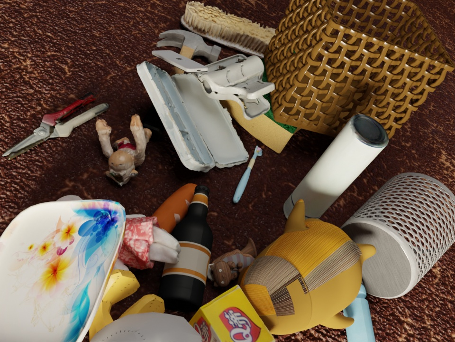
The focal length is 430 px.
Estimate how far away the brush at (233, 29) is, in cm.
105.1
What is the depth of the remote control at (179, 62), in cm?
81.6
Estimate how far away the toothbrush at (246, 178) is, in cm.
79.3
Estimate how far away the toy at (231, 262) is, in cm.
64.0
